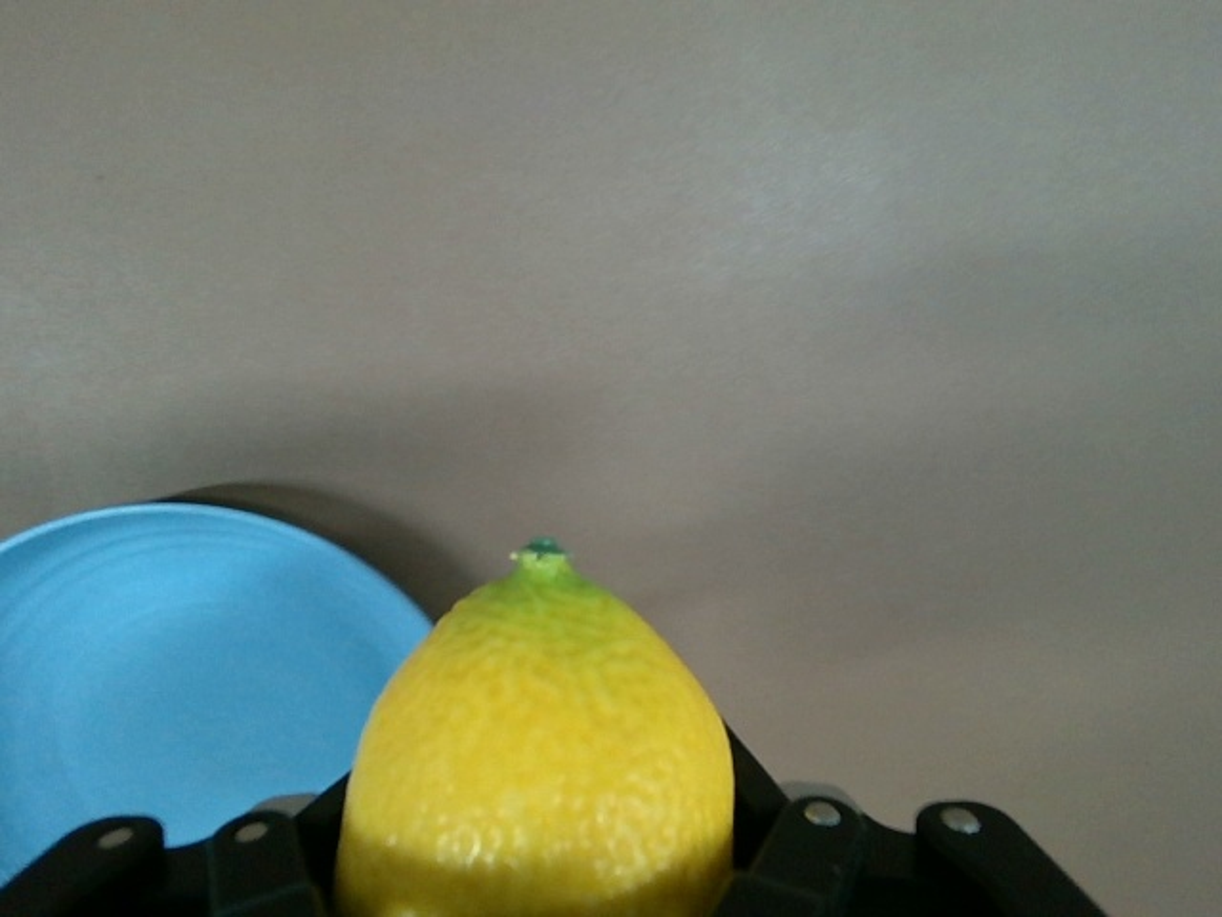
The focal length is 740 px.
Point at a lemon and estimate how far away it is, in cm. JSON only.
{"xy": [545, 772], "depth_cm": 9.4}
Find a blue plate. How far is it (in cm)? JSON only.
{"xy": [201, 654], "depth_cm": 24.6}
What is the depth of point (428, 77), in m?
0.23
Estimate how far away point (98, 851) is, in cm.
10.1
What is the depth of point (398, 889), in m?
0.09
